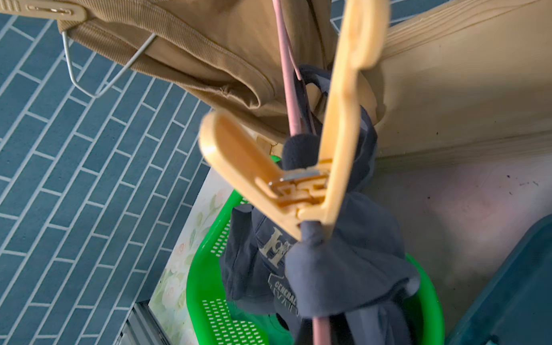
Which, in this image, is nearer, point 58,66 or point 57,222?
point 58,66

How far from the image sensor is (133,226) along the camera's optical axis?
2.572ft

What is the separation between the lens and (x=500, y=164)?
292mm

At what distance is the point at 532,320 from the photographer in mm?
230

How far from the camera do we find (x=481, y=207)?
0.29 meters

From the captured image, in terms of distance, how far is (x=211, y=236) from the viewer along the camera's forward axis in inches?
20.08

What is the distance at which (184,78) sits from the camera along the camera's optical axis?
0.34 meters

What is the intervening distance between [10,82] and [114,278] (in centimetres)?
46.2

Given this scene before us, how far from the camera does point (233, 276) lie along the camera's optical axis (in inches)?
15.97

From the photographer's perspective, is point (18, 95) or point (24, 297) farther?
point (24, 297)

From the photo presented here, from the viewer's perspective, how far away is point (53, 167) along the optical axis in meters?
0.67

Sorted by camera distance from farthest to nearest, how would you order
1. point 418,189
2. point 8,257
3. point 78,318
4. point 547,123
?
point 78,318, point 8,257, point 418,189, point 547,123

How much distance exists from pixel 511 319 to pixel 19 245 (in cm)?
86.1

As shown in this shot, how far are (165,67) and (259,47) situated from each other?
0.11 metres

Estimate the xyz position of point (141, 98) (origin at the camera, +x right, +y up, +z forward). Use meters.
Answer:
(-0.335, 0.180, 0.745)

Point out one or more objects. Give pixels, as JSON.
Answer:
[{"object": "tan-yellow clothespin", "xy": [304, 172]}]

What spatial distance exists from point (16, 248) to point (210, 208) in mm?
374

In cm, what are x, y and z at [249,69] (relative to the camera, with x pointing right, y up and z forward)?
(-2.8, 11.2, 31.6)
